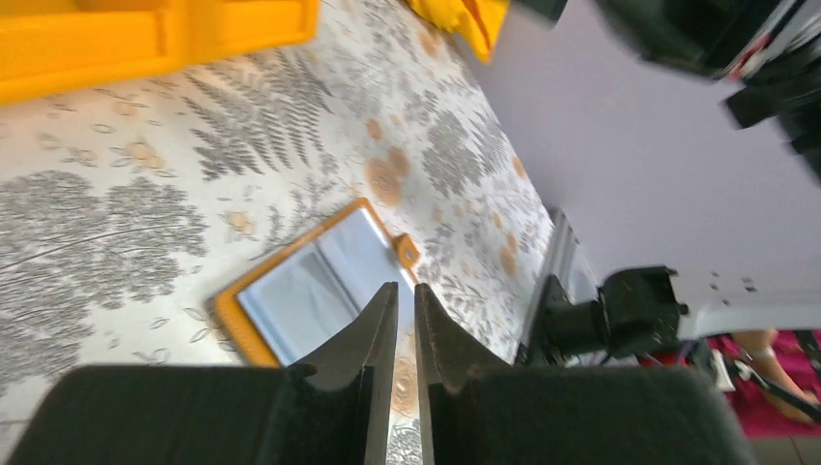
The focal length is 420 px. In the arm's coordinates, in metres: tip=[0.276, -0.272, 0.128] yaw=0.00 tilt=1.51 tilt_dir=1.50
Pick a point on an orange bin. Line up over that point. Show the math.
Orange bin: at (76, 43)
Spot straight below the gripper: (239, 356)
Offset right in the image ~ -0.119 m
Offset up in the image ~ 0.088 m
Image right, in the arm's axes = (cos(yaw), sin(yaw)) = (cos(0.00), sin(0.00)) = (1.000, 0.000)
Image up, in the arm's axes = (-sin(yaw), cos(yaw)) = (0.000, 1.000)
Move = offset right * image right + offset up * image up = -0.119 * (1.000, 0.000) + 0.088 * (0.000, 1.000) = (-0.119, 0.088) m
Target = tip + move = (0.276, -0.272) + (-0.119, 0.088) = (0.157, -0.184) m
Length of the move = sqrt((-0.119)**2 + 0.088**2) = 0.148 m
Lined up to begin with (within 0.02 m)? 0.148 >= 0.02, so no
